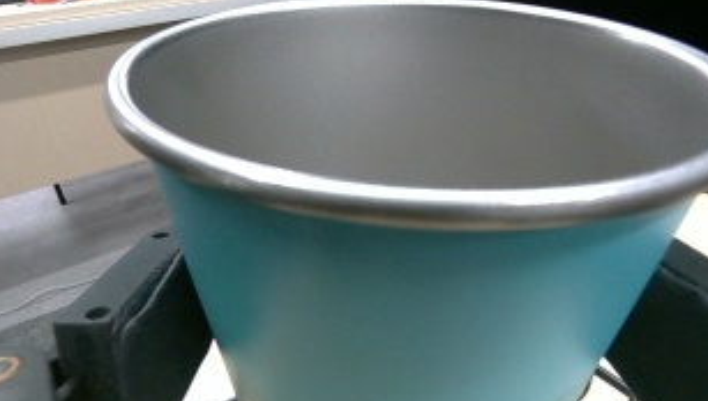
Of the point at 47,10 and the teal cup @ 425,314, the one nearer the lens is the teal cup @ 425,314.
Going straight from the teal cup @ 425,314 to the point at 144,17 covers 1.47 m.
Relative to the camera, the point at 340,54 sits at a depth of 0.11 m.
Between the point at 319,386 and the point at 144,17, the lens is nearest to the point at 319,386.
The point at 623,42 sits 0.08 m from the camera.
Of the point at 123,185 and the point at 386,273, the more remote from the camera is the point at 123,185.
